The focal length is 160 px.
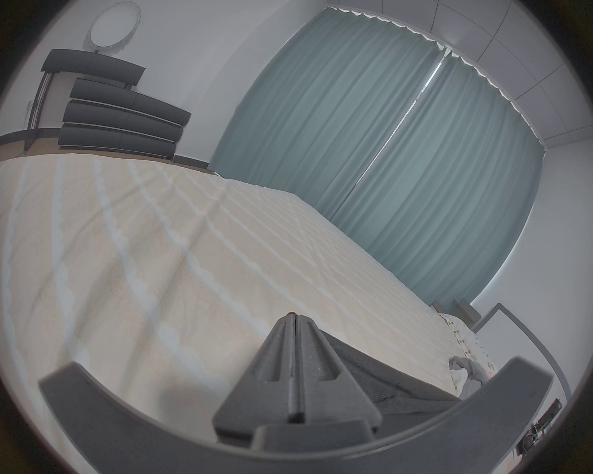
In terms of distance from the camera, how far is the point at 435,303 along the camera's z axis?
3.812ft

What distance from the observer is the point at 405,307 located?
53.8 cm

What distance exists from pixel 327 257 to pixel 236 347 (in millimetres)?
371

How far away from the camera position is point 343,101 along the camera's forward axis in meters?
1.142

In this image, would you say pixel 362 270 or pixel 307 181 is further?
pixel 307 181

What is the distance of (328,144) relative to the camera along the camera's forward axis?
4.184 feet

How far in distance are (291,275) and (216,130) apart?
1.986 metres

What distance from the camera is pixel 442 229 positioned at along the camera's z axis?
1064 mm

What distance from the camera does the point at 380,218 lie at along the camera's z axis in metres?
1.238

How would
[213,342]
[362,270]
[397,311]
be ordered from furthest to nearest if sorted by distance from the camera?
[362,270] > [397,311] > [213,342]

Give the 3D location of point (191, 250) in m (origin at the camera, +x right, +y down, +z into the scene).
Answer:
(-0.135, 0.018, 0.184)

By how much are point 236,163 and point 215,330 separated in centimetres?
184.9

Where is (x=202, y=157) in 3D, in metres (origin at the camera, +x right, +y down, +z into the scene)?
(-1.100, -0.939, 1.610)

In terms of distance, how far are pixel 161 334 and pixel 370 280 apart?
587 mm

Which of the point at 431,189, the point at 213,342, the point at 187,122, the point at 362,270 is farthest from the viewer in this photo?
the point at 187,122

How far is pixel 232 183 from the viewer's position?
521 mm

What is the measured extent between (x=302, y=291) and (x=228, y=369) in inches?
6.65

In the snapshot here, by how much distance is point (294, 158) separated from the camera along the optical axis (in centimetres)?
139.8

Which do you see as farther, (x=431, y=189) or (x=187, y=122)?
(x=187, y=122)

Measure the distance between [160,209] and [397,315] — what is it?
0.633 meters

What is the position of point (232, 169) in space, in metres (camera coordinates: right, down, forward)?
(-0.714, -0.762, 1.657)

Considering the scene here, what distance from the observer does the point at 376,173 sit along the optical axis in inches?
46.76
